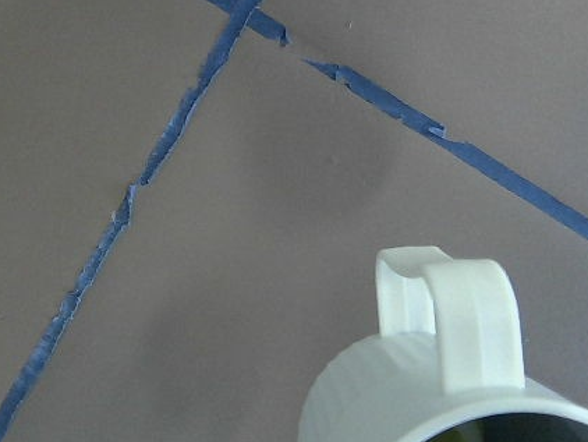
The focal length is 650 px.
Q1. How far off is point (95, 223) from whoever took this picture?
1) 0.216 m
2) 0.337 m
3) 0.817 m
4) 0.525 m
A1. 2

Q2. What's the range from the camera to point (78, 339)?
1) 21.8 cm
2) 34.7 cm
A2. 2

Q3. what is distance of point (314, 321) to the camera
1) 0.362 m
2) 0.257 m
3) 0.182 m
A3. 1

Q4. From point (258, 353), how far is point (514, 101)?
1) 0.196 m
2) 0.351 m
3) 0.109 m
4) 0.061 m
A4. 1

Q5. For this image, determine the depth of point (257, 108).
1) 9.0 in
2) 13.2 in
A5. 2

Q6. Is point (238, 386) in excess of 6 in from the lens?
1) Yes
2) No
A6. 1

